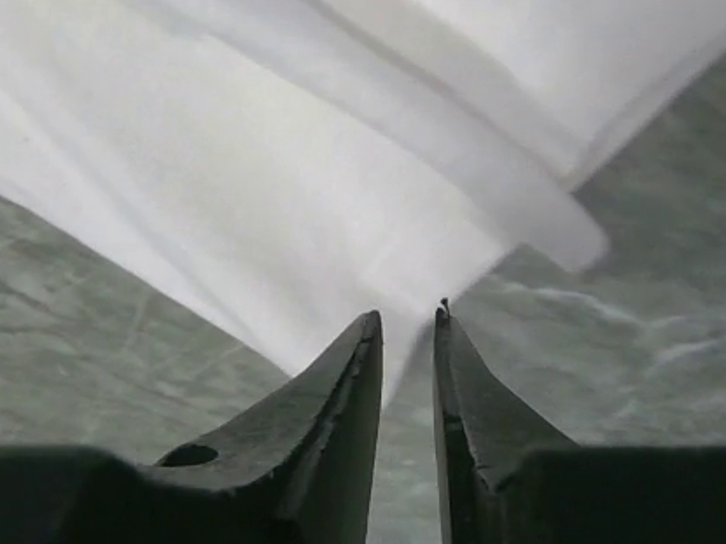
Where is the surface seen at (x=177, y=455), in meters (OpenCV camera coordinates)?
(-0.020, 0.020, 0.078)

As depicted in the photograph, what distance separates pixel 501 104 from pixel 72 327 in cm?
15.8

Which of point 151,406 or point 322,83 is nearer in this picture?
point 322,83

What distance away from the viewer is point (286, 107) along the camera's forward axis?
17.9cm

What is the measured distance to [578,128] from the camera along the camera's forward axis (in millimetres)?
176

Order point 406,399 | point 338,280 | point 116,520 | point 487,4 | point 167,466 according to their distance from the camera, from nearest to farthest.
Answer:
point 116,520 < point 167,466 < point 487,4 < point 338,280 < point 406,399

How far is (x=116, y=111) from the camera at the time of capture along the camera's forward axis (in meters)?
0.183

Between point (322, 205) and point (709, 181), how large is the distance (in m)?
0.110

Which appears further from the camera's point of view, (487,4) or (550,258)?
(550,258)

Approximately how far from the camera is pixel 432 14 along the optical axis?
0.525 feet

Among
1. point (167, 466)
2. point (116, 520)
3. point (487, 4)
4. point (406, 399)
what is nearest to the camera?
point (116, 520)

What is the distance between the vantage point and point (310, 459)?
77 mm

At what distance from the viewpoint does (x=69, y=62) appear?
0.577 ft

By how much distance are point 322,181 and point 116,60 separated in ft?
0.196

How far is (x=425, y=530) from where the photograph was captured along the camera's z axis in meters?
0.303

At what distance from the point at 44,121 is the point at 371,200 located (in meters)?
0.088

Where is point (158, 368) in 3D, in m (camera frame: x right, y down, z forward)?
(-0.070, 0.033, 0.247)

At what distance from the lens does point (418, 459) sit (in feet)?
0.889

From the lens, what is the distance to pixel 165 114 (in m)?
0.183

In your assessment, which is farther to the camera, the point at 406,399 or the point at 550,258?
the point at 406,399

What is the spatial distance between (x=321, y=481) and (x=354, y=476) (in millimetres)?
29

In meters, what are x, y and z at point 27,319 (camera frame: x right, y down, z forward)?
(-0.110, 0.015, 0.237)

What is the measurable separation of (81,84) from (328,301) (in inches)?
3.66
